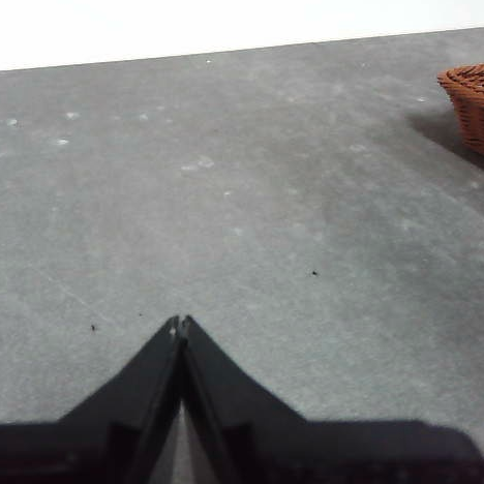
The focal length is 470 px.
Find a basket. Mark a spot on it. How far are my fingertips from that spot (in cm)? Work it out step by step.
Where the fingertips would meet: pixel (180, 331), depth ≈ 13.3 cm
Basket: pixel (478, 102), depth ≈ 40.6 cm
Forward = object depth − fingertip depth = 40.6 − 13.3 = 27.3 cm
Right of the fingertips ≈ 25.6 cm
Down from the fingertips ≈ -14.2 cm
Straight-line distance = √(forward² + right² + down²) = √(27.3² + 25.6² + (-14.2)²) = 40.0 cm
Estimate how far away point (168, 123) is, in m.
0.516
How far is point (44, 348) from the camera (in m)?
0.261
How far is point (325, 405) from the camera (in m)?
0.230
